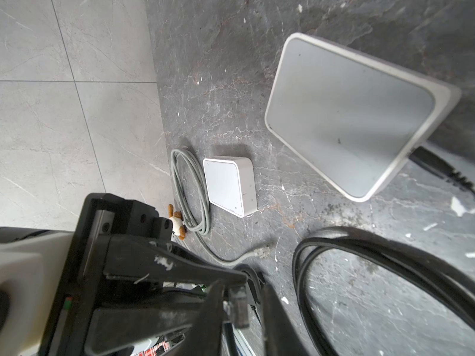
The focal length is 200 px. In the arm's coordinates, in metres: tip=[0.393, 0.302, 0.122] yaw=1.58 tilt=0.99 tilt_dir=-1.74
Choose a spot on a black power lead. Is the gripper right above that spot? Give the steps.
Black power lead: at (423, 157)
Spot straight below the gripper: (357, 222)
Gap right in the picture ~ 0.032 m
Gap up in the picture ~ 0.056 m
Picture right, in the arm's axes = (cos(yaw), sin(yaw)) = (cos(1.58), sin(1.58)) = (-0.009, 1.000)
Picture up, in the arm's axes = (-sin(yaw), cos(yaw)) = (-1.000, -0.009)
Move = gap right * picture right + gap up * picture up = 0.032 * (-0.009, 1.000) + 0.056 * (-1.000, -0.009) = (-0.056, 0.031) m
Target = tip + move = (0.393, 0.302) + (-0.056, 0.031) = (0.337, 0.333) m
Distance to move = sqrt((-0.056)**2 + 0.031**2) = 0.064 m
Lined up (within 0.02 m)? 0.064 >= 0.02, so no
